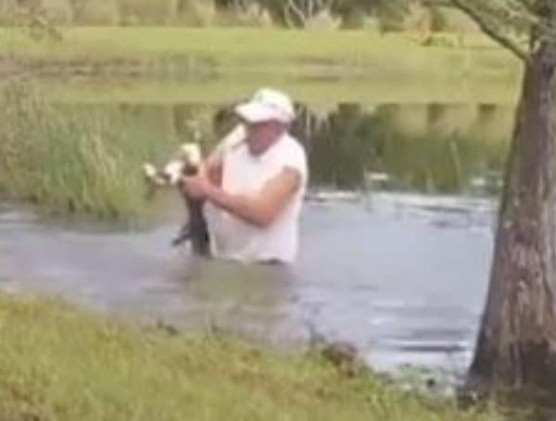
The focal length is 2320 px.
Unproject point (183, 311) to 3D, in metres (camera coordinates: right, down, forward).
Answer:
(-0.61, 0.65, 14.91)

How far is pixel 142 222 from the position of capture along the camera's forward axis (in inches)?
832

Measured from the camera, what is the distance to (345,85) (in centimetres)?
5222

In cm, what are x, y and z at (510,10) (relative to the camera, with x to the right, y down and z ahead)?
(117, -101, 1171)

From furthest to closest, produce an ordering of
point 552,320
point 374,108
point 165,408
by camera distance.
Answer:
1. point 374,108
2. point 552,320
3. point 165,408

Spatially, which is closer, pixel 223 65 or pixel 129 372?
pixel 129 372

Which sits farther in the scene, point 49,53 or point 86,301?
point 49,53

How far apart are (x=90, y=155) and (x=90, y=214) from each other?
60cm

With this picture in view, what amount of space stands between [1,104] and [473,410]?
10061 mm

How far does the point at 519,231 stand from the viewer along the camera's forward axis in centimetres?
1291

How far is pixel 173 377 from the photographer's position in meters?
9.89

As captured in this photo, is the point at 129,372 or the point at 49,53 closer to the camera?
the point at 129,372

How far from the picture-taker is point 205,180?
53.0 feet

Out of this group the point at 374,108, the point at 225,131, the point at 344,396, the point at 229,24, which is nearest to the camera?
the point at 344,396

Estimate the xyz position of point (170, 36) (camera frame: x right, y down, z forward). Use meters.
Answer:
(-2.74, -4.42, 58.81)

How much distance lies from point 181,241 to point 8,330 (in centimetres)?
709

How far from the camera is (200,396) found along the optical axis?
9438 mm

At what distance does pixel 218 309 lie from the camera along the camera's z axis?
1477cm

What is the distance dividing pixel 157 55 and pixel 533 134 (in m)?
41.3

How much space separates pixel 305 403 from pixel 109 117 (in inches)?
614

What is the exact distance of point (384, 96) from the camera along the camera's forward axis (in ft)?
160

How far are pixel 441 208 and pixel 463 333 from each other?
858 cm

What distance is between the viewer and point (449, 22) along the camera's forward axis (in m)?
17.3
